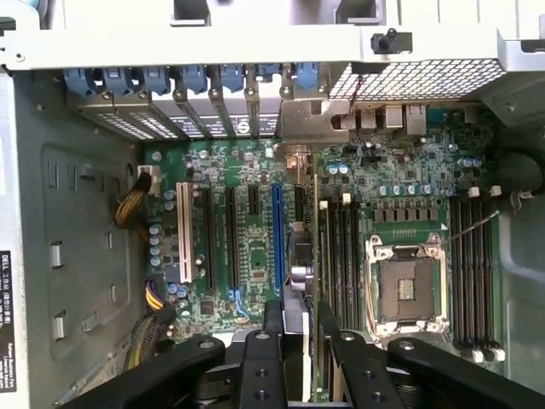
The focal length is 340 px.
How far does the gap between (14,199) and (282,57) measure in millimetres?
137

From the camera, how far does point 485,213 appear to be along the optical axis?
305 mm

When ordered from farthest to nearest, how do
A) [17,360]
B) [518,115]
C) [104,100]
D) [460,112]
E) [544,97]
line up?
[460,112] > [518,115] > [544,97] > [104,100] > [17,360]

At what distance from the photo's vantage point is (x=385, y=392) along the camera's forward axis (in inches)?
2.93

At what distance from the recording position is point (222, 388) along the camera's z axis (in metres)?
0.10

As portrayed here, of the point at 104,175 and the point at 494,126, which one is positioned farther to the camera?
the point at 494,126

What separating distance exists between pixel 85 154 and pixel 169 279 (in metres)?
0.13

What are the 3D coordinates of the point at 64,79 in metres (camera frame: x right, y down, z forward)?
(-0.108, -0.067, 0.173)

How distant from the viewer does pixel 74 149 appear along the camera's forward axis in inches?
7.80

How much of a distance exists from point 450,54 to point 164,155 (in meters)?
0.23

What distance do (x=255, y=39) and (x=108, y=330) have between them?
0.687 ft

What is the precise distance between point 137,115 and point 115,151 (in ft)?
0.19

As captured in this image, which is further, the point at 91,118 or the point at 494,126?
the point at 494,126

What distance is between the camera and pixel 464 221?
30.4 cm

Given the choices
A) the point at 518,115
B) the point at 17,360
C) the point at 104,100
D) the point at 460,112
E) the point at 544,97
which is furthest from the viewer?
the point at 460,112

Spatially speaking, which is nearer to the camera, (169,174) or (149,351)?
(149,351)

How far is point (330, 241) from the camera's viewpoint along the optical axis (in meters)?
0.30

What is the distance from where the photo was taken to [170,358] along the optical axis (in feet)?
0.30

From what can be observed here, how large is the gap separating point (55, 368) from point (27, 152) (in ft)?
0.36

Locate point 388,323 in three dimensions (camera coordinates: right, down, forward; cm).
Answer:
(10.6, 10.5, 30.4)

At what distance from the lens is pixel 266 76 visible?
0.19 m

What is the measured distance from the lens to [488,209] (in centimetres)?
30.6

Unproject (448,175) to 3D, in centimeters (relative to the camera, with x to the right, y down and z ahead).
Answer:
(16.3, -3.0, 30.8)
